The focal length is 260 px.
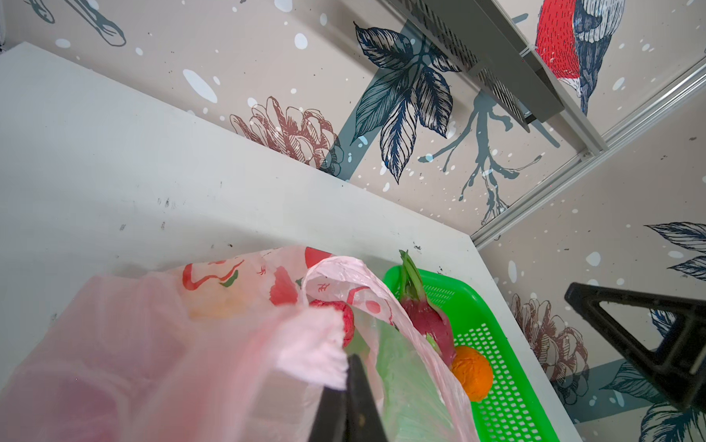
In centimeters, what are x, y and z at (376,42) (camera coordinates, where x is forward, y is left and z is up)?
(48.9, -4.2, 31.2)

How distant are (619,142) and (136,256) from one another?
1.072 metres

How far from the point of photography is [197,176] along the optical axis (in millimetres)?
408

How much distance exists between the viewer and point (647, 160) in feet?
2.209

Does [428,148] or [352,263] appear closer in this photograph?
[352,263]

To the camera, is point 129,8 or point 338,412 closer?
point 338,412

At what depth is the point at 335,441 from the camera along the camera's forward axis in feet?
0.200

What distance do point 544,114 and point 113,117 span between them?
69.1cm

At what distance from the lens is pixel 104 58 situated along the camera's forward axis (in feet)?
1.353

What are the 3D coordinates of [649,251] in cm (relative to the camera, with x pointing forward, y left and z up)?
(62.8, -68.0, -6.4)

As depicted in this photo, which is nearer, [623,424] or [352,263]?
[352,263]

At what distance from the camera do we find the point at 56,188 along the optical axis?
11.16 inches

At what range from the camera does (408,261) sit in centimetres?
38.6

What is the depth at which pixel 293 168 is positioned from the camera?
0.573 metres

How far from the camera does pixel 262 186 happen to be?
1.579 ft

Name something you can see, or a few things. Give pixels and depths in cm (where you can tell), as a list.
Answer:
- orange (472, 372): 41.8 cm
- small bumpy red fruit (345, 317)

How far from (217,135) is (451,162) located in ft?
1.913

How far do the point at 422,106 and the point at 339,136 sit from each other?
0.650 feet
